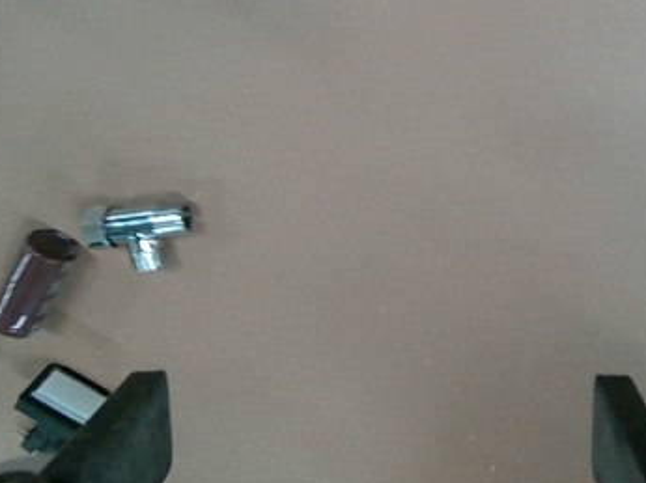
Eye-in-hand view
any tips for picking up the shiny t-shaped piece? grip it firmly across its main tube, since the smooth surface could slip.
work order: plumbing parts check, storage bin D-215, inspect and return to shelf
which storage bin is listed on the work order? bin D-215
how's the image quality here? it's a bit soft and grainy, with dull, fairly even lighting.
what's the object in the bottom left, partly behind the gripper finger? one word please adapter
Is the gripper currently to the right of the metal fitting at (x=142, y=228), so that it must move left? Yes.
